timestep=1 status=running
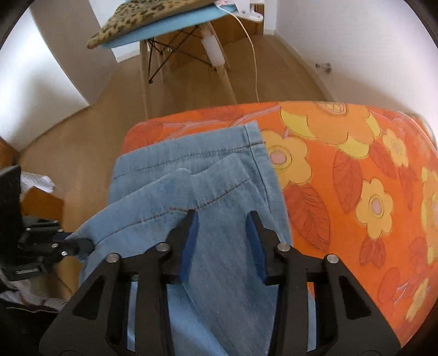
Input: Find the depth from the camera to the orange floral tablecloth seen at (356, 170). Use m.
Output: 0.133 meters
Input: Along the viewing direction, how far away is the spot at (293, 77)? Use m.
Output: 0.690 meters
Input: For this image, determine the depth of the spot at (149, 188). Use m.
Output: 0.127 meters
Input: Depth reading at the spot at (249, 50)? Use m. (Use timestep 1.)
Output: 0.826 meters
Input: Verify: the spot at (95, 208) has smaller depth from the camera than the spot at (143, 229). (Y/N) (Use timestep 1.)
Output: N
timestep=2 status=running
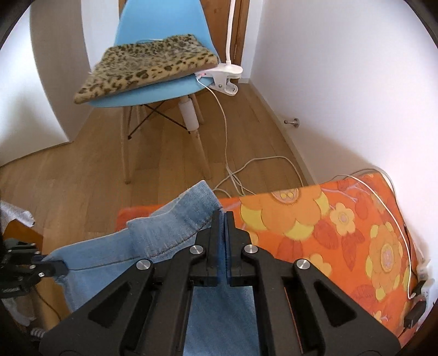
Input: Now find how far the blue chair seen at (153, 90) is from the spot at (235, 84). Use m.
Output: 1.092 meters
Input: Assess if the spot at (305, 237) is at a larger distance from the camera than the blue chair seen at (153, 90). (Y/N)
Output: N
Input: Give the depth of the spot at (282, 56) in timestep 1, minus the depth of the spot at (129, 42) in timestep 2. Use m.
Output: 0.355 meters
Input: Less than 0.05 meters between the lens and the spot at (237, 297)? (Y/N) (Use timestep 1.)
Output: N
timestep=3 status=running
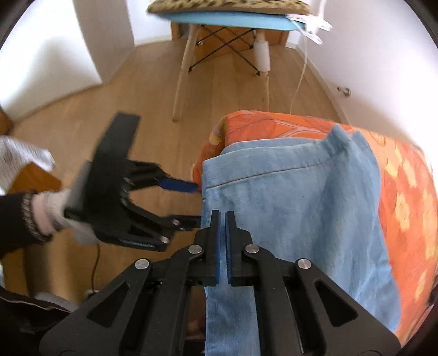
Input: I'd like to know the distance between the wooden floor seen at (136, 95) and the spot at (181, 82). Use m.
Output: 0.346 meters
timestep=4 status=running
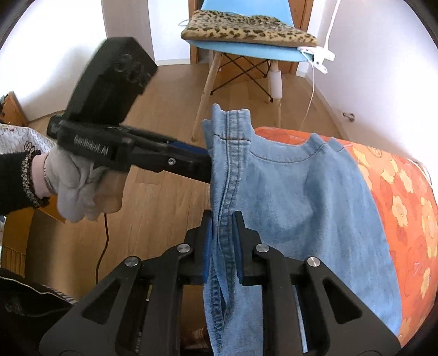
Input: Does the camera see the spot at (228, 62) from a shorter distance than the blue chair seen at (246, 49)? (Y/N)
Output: N
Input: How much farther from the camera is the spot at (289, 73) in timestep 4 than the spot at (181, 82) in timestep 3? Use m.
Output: 0.674 meters
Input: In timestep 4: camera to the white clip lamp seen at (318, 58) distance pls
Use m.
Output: 0.315 meters
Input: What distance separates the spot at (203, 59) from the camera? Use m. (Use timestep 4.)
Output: 1.195 meters
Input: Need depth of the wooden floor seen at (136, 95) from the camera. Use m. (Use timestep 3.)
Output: 0.680 meters
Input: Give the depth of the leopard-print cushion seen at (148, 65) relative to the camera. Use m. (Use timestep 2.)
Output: 0.311 meters
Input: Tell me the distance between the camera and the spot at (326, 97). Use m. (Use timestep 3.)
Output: 0.740 meters
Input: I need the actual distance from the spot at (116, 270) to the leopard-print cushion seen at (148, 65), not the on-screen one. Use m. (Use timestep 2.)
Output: 0.400 meters
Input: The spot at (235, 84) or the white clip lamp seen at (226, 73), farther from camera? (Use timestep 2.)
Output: the spot at (235, 84)
